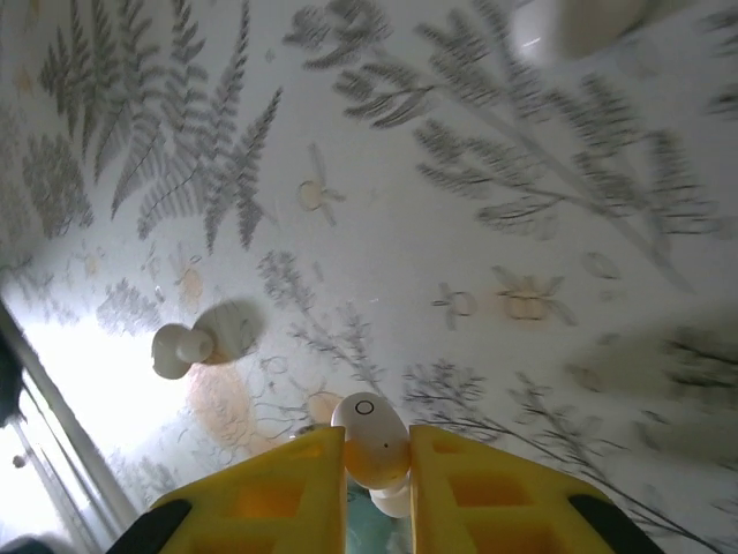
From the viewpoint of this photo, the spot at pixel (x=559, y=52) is 7.7 centimetres away.
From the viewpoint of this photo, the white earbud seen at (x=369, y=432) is 8.8 centimetres away.
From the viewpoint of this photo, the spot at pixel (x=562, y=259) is 9.0 centimetres away.
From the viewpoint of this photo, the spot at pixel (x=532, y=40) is 7.7 centimetres away.
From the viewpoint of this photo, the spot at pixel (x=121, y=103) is 17.2 centimetres away.
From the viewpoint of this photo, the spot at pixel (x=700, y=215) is 7.6 centimetres away.
